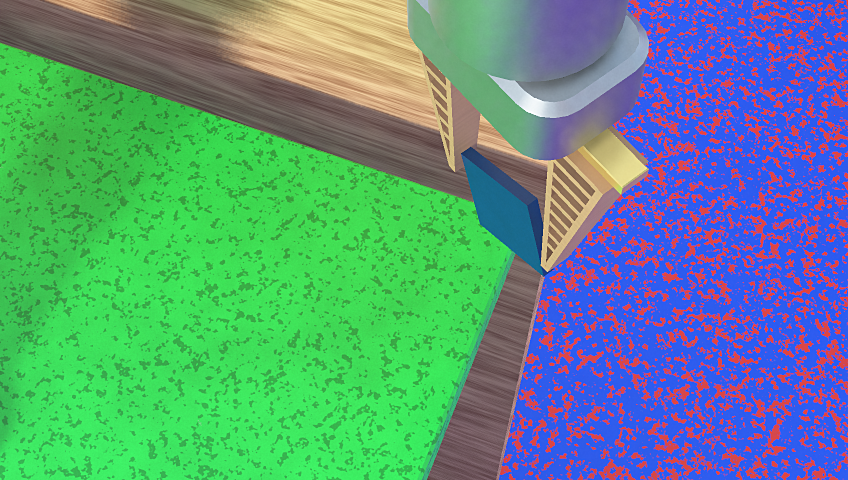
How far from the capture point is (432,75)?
2.030ft

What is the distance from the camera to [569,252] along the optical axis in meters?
0.641

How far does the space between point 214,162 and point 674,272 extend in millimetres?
779

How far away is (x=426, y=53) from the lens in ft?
1.816

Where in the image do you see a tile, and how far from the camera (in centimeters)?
(505, 208), 65.8 centimeters

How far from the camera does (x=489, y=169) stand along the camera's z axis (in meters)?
0.654

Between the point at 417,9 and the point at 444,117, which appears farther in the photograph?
the point at 444,117

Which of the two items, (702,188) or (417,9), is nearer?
(417,9)

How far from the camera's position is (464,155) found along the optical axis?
0.663 meters

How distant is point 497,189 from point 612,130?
0.361 ft

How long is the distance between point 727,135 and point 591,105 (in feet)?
3.633

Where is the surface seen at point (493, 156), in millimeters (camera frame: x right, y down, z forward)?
(42, -50, 860)

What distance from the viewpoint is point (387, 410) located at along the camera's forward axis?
0.753 metres

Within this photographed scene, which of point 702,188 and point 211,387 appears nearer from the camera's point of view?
point 211,387

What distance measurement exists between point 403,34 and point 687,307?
766mm

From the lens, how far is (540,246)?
655 mm

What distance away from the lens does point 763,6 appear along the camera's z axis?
1673 mm

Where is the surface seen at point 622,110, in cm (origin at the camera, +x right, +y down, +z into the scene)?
(7.4, -4.8, 53.6)
